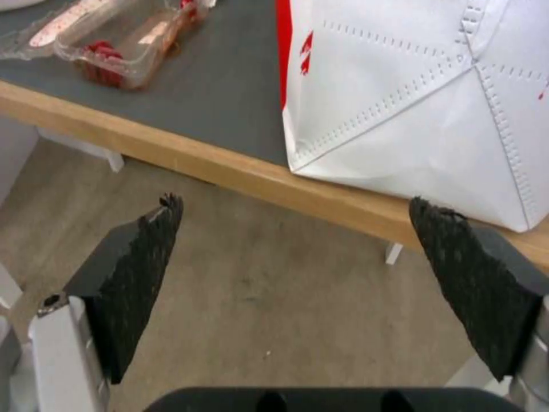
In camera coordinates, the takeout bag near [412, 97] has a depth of 0.185 meters.
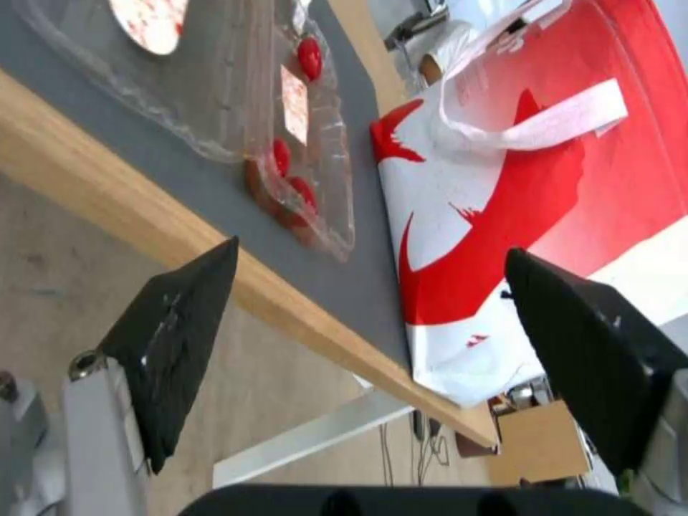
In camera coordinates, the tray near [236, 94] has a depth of 0.229 meters.
